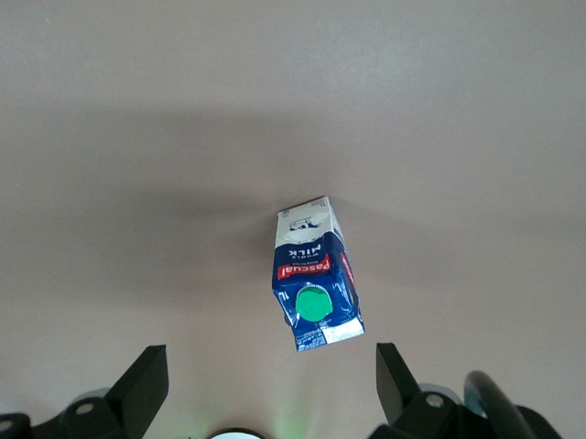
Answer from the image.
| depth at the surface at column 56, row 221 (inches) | 20 |
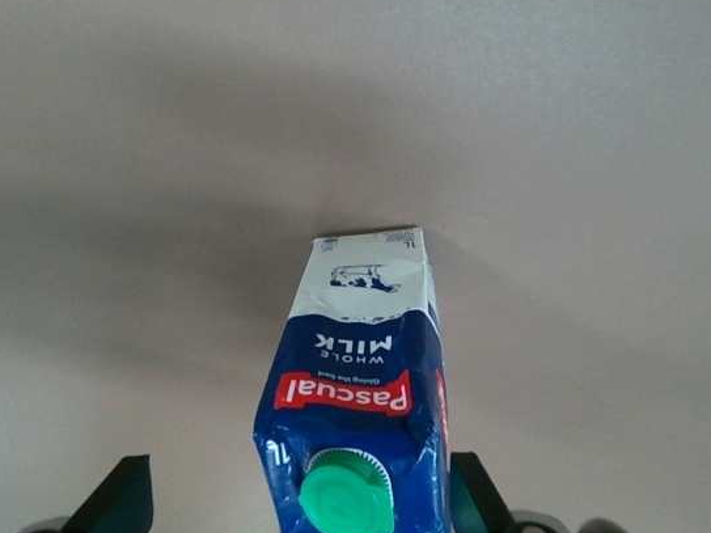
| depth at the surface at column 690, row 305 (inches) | 14 |
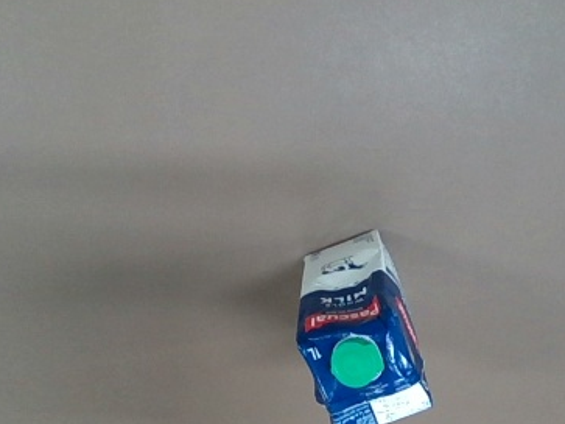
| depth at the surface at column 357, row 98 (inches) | 21 |
